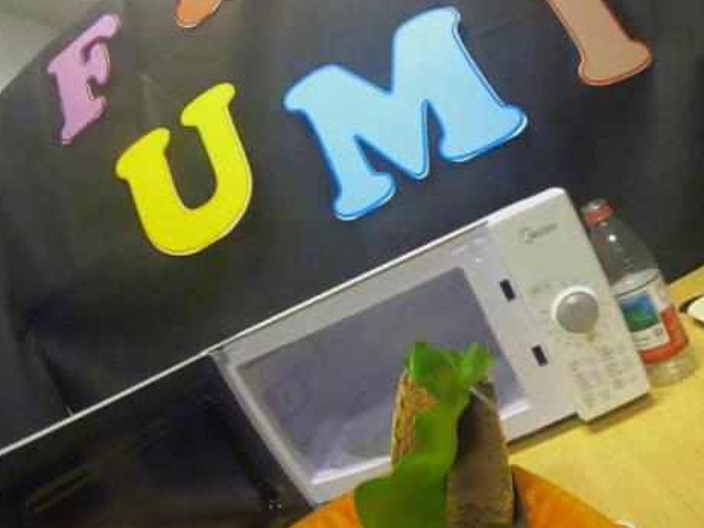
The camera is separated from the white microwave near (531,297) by 0.395 metres.
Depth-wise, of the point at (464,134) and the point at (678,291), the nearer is the point at (678,291).
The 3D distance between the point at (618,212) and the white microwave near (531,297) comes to 0.406 metres.
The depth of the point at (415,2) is 0.752 metres.
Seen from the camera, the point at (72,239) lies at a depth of 0.978 metres.
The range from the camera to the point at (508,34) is 0.703 metres.
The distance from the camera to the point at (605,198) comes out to 0.686 metres.
